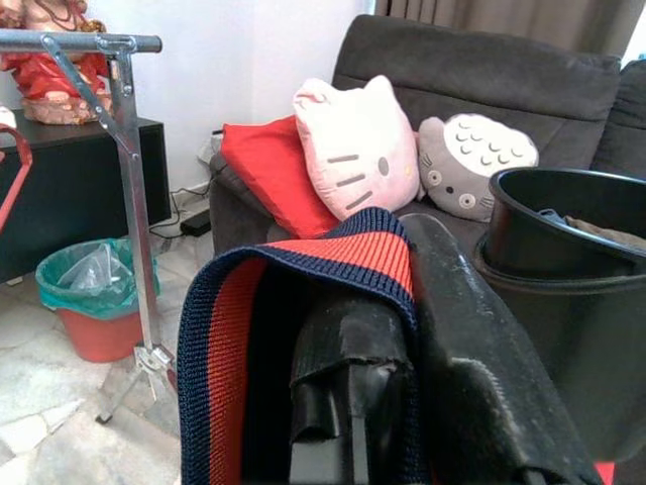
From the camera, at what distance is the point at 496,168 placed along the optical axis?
1024 millimetres

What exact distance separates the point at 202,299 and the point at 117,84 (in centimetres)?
64.4

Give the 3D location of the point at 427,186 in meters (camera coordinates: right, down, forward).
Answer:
(0.274, -0.132, 1.114)

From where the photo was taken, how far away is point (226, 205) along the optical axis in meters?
1.12

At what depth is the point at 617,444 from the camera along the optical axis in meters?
0.49

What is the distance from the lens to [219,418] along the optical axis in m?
0.07

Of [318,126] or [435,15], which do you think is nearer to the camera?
[318,126]

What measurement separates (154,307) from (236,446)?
2.492 feet

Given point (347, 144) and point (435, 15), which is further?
point (435, 15)

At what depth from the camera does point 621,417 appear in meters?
0.46

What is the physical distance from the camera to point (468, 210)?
1.07 meters

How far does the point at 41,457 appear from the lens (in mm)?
871

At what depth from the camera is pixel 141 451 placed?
90.2 cm

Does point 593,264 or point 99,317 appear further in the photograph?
point 99,317

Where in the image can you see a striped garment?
(252, 333)

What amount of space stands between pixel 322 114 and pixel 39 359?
989 millimetres

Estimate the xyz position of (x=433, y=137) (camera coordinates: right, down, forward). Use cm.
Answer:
(28.6, -26.0, 109.8)
